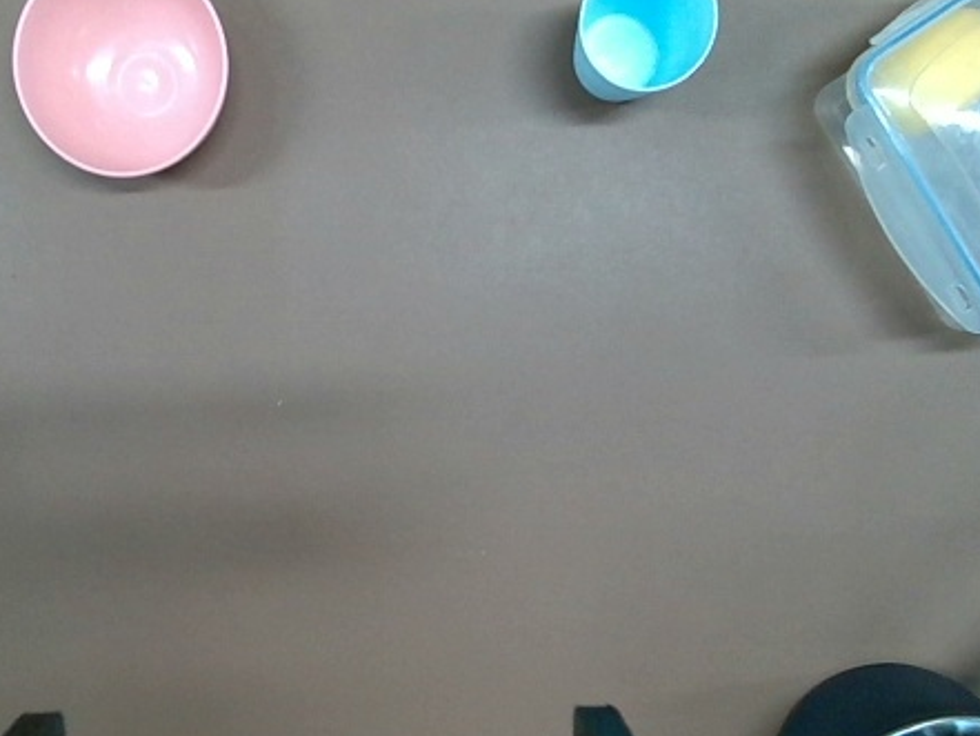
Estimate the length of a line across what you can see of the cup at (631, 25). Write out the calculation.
Actual size: about 8.6 cm
Opposite edges: (578, 25), (716, 25)
Size in pixels = 716 - 578 = 138 px
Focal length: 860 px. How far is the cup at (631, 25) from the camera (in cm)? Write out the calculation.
Depth = focal length * actual size / size in pixels = 860 * 8.6 / 138 = 53.6 cm
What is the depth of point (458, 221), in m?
0.58
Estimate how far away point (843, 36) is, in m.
0.55
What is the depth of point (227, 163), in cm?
58.2
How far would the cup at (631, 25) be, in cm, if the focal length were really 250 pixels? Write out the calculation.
Depth = focal length * actual size / size in pixels = 250 * 8.6 / 138 = 15.6 cm
